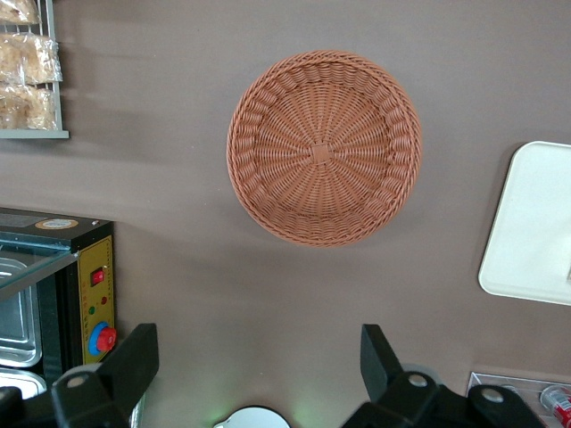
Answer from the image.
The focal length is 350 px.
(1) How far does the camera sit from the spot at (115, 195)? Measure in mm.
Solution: 619
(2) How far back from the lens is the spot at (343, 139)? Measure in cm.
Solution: 55.3
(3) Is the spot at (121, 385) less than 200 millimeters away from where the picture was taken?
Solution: yes
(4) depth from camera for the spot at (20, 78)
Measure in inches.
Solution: 21.5
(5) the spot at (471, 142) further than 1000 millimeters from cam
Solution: no
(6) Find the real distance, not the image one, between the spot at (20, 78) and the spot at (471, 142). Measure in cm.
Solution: 72.6
